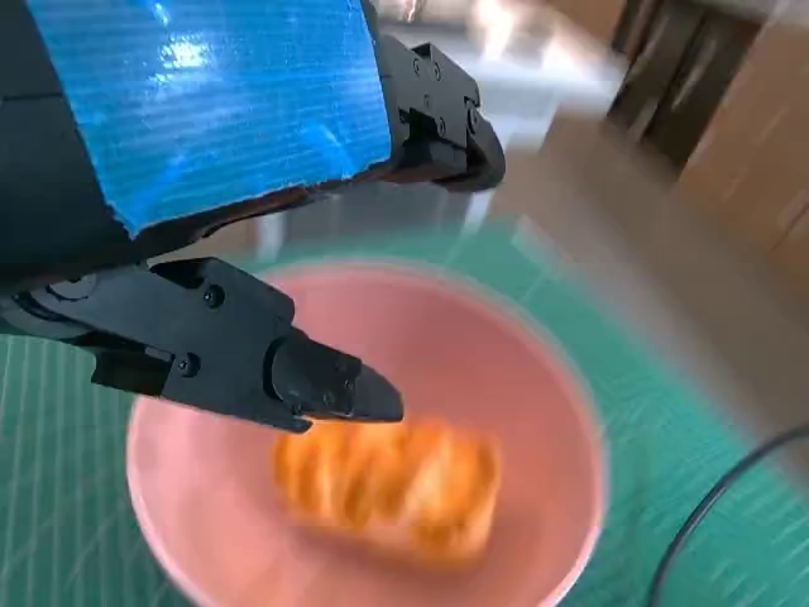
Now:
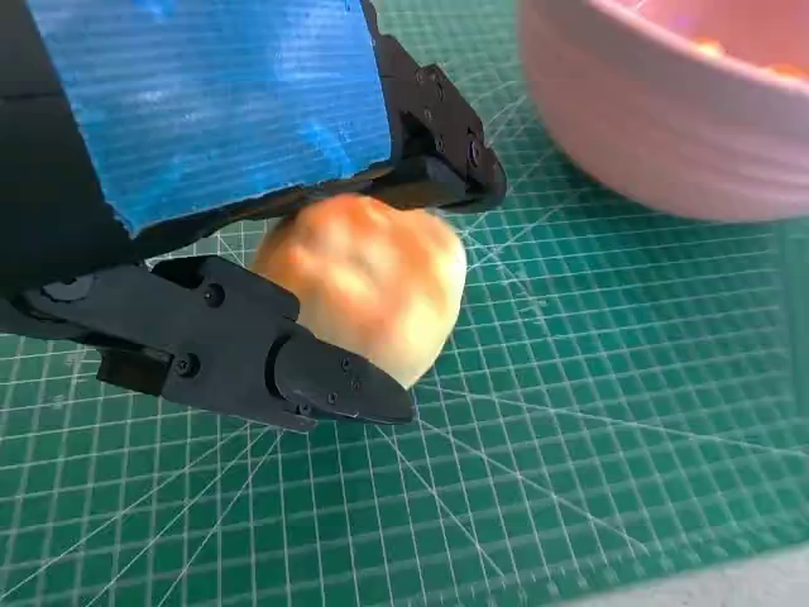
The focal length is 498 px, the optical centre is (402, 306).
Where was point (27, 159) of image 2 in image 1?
on the gripper
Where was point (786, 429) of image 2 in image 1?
out of view
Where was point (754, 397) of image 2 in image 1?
out of view
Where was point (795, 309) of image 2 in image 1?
out of view
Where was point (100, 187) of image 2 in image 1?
on the gripper
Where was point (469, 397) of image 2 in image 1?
out of view
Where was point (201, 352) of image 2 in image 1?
on the gripper
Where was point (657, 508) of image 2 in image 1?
out of view
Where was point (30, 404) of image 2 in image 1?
out of view
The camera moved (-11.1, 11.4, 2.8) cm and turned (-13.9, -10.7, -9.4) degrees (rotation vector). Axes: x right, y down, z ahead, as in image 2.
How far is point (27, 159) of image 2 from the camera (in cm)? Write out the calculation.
Same point in image 1: it moves with the camera, so can't triangulate
Estimated depth ≈ 4.8 cm
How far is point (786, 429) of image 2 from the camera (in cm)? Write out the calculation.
Same point in image 1: out of view, so can't triangulate
Estimated depth ≈ 18.7 cm
